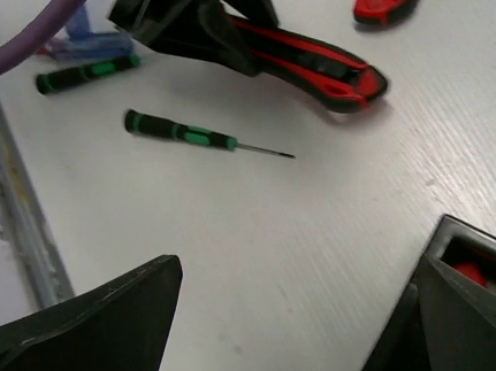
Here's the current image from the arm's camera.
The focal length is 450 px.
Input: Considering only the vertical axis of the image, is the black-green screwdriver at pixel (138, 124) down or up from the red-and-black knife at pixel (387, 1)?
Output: Down.
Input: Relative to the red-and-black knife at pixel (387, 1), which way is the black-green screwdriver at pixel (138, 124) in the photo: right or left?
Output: Left.
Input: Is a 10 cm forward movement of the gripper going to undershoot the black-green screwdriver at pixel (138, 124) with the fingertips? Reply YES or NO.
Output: YES.
